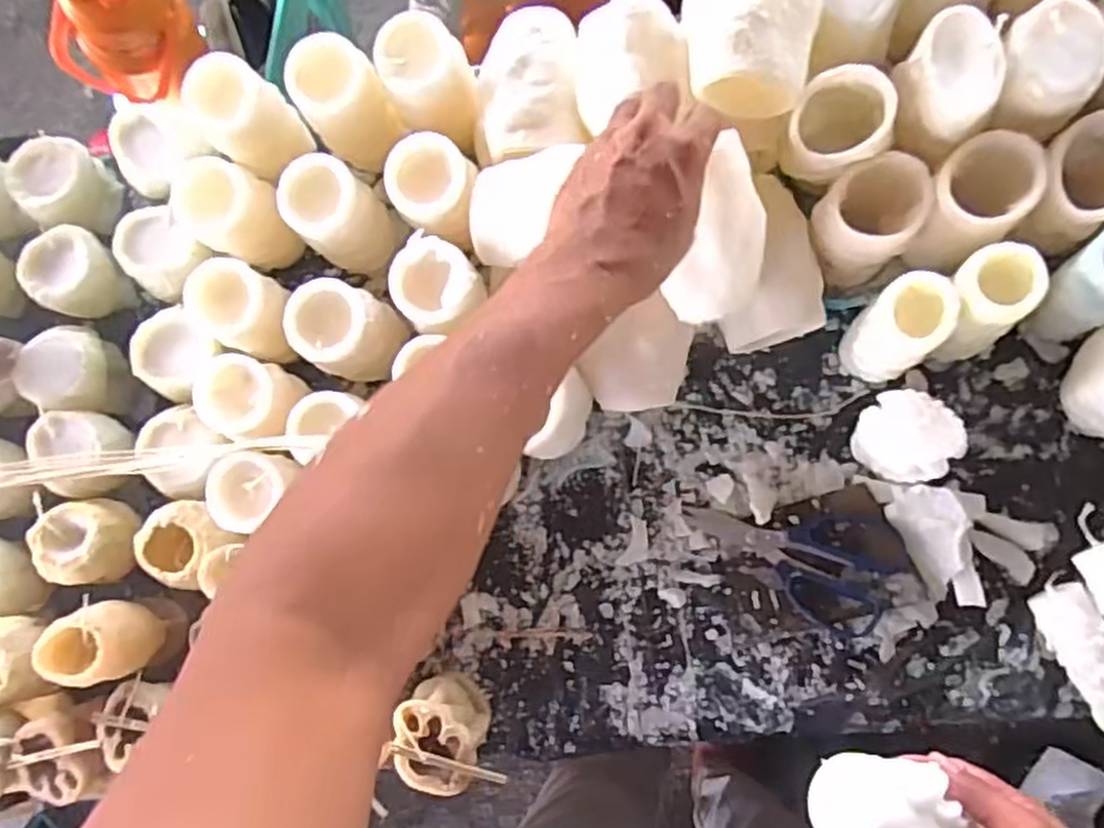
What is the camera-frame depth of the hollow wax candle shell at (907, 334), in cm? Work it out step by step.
Edge pixels: (846, 372), (951, 280)
Actual span parallel to the image plane ≈ 10.0 cm
Span in pixels = √((951 − 846)² + (372 − 280)²) = 140 px
Focal length ≈ 770 px
Distance = focal length × actual span / span in pixels = 770 × 10.0 / 140 = 55.0 cm
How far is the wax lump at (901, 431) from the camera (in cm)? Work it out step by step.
Edge pixels: (850, 438), (968, 438)
Actual span parallel to the image plane ≈ 8.3 cm
Span in pixels = 968 − 850 = 118 px
Distance = focal length × actual span / span in pixels = 770 × 8.3 / 118 = 54.2 cm
